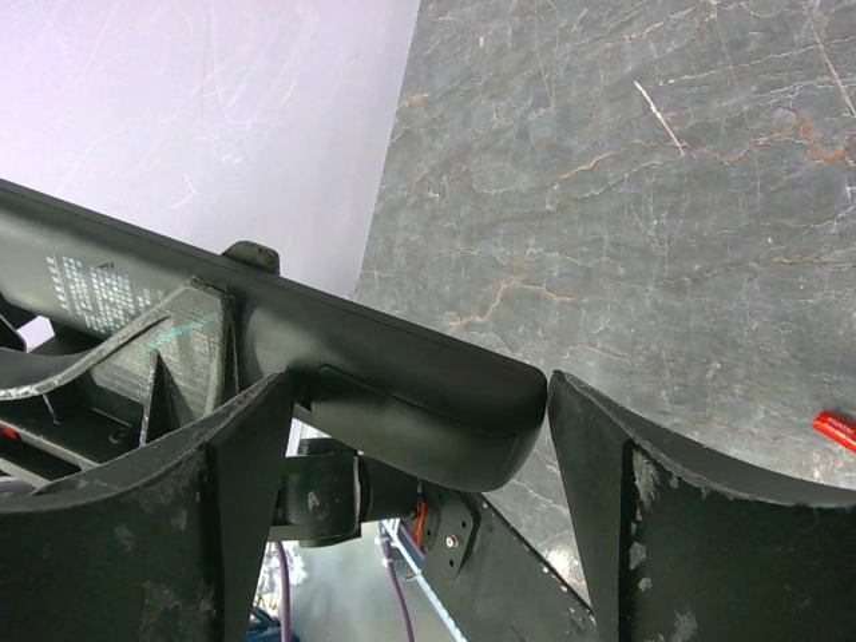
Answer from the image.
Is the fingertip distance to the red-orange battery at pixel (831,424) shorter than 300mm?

Yes

